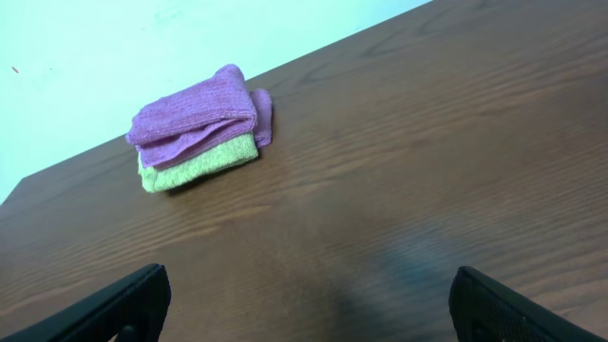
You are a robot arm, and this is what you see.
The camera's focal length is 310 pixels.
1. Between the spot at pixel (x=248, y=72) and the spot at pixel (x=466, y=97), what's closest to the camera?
The spot at pixel (x=466, y=97).
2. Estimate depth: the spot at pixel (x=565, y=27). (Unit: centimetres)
Approx. 38.0cm.
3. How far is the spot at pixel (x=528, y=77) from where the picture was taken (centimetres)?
Approx. 33.9cm.
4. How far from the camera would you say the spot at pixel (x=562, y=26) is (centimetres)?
Approx. 38.4cm.
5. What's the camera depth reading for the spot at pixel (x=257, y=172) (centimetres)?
Approx. 38.1cm.
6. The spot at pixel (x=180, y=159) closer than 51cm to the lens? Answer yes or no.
Yes.
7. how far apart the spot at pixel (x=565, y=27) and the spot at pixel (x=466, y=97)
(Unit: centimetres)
Approx. 17.2cm.
